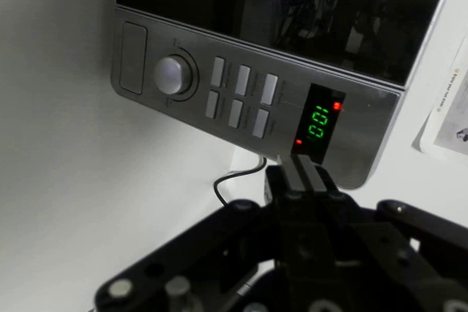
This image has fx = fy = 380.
Question: is the round knob @ (172, 75) over 2 cm wide
True or false?
Answer: true

Question: quick check: the dark door @ (282, 6) or the round knob @ (172, 75) closer to cam?
Answer: I'd say the dark door.

Question: Please report the distance between the lens and the lit green display @ (319, 122). Measure in cm.
Answer: Somewhere near 26.8 cm.

